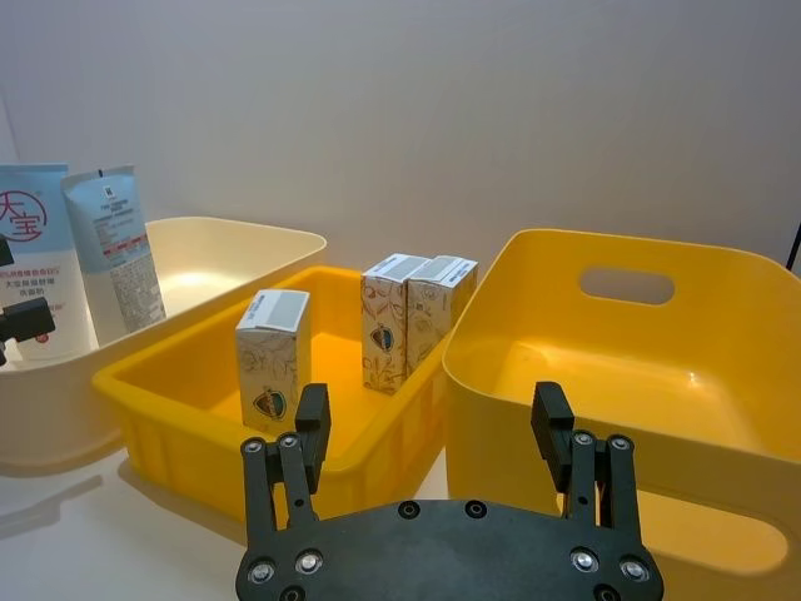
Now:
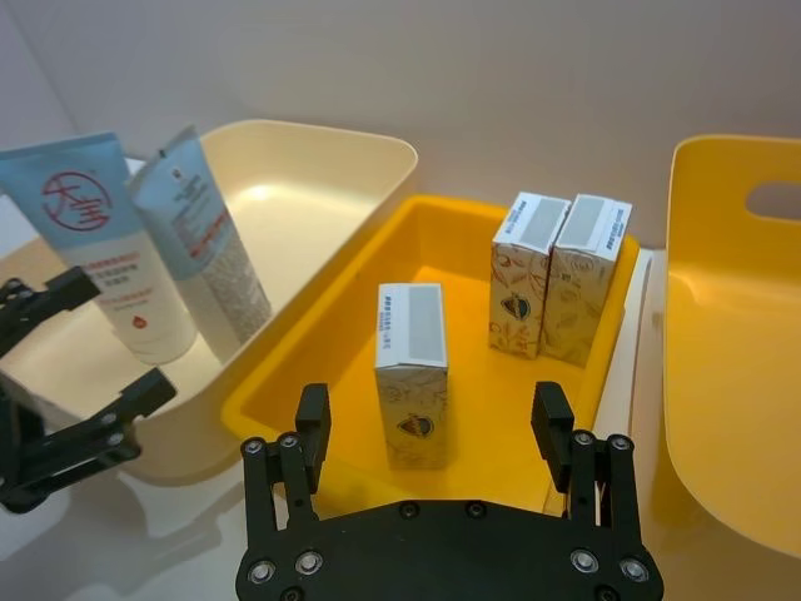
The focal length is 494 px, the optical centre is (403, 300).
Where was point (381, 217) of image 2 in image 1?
[283, 274]
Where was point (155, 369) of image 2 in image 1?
[42, 298]
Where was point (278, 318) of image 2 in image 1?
[169, 321]
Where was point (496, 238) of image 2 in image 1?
[365, 273]
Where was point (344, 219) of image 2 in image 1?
hidden
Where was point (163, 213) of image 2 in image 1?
[88, 210]
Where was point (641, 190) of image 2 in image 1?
hidden
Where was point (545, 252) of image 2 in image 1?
[400, 281]
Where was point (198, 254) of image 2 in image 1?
[110, 254]
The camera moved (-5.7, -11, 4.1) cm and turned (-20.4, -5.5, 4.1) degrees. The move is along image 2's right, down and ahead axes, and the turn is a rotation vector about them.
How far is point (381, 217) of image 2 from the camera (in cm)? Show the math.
In image 1: (283, 274)
Lens distortion: small
Corrected for the turn = (283, 274) rotated by (20.4, 5.5, -4.1) degrees = (317, 96)
Shift in y = 96 - 217 = -121 px
Pixels from centre = 96 - 300 = -204 px
Depth = (focal length * move down - pixels from centre * move ahead) / shift = (494 * (-11) - (-204) * 4.1) / (-121) = (-5434 - (-836.4)) / (-121) = -4597.6 / (-121) = 38.0 cm
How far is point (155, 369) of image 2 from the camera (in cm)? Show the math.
In image 1: (42, 298)
Lens distortion: small
Corrected for the turn = (42, 298) rotated by (20.4, 5.5, -4.1) degrees = (87, 145)
Shift in y = 145 - 369 = -224 px
Pixels from centre = 145 - 300 = -155 px
Depth = (focal length * move down - pixels from centre * move ahead) / shift = (494 * (-11) - (-155) * 4.1) / (-224) = (-5434 - (-635.5)) / (-224) = -4798.5 / (-224) = 21.4 cm
